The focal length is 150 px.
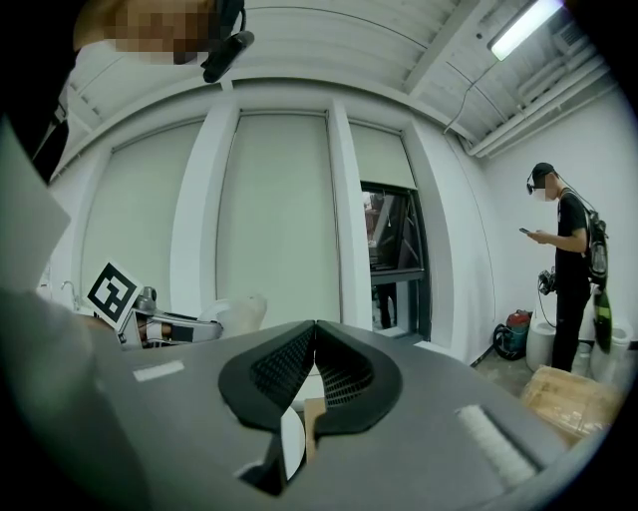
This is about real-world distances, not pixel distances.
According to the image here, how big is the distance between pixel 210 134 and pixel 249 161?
0.366 m

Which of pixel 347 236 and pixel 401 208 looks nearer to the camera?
pixel 347 236

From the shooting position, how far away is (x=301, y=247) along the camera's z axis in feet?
3.072

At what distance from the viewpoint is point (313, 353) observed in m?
0.105

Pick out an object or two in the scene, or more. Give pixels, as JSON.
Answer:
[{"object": "person", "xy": [568, 270]}]

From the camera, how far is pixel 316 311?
0.898 m

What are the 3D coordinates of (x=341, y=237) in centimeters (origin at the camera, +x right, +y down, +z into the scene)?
(15.1, -9.8, 94.8)

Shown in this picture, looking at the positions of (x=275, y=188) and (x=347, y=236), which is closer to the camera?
(x=347, y=236)

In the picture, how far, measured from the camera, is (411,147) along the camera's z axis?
120.7 cm

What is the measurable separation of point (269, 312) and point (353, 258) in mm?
586

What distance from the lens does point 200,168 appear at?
737 millimetres

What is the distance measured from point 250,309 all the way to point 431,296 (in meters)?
1.471

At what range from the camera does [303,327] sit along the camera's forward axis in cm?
9.9

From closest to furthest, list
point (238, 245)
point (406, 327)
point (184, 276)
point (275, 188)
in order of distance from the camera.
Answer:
point (184, 276) → point (238, 245) → point (275, 188) → point (406, 327)

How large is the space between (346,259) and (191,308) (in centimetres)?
91.7

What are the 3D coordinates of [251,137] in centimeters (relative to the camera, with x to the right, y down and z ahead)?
(-53.6, -93.7, 98.9)

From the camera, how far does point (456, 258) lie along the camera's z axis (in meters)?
0.957

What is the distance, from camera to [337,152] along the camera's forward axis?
952 mm
